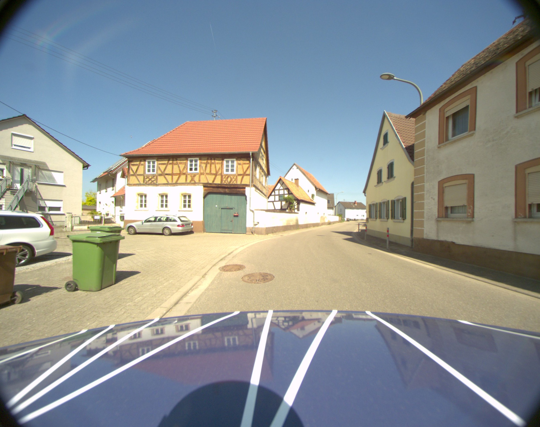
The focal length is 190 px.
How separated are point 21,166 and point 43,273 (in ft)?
63.9

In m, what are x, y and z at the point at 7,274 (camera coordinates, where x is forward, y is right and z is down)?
(2.89, -4.02, 0.90)

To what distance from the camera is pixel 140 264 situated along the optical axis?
620 cm

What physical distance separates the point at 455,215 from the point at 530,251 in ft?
7.52

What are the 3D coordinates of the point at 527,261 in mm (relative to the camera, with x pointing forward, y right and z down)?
(4731, 6402, 1145)

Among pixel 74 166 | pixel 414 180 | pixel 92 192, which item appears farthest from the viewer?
pixel 92 192

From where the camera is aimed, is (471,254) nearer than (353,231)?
Yes

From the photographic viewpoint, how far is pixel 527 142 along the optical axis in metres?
4.77

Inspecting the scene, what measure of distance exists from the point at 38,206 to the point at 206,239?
17.1 metres

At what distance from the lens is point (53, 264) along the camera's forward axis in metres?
5.88

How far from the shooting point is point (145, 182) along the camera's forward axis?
52.6ft

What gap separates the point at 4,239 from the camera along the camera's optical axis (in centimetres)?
479

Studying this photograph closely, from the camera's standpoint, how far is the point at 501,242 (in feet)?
17.2

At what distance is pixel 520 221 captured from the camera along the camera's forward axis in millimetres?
4886

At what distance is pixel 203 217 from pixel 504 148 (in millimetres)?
15967

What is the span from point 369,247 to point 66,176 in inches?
1052

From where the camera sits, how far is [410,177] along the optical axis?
32.3 ft

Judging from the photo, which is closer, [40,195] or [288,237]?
[288,237]

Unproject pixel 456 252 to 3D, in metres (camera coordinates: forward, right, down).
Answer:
(6.48, 6.33, 1.26)

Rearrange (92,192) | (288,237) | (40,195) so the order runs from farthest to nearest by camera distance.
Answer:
(92,192)
(40,195)
(288,237)

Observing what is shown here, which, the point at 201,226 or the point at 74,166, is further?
the point at 74,166

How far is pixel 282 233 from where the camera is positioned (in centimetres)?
1697

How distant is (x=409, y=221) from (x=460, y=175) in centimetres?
405
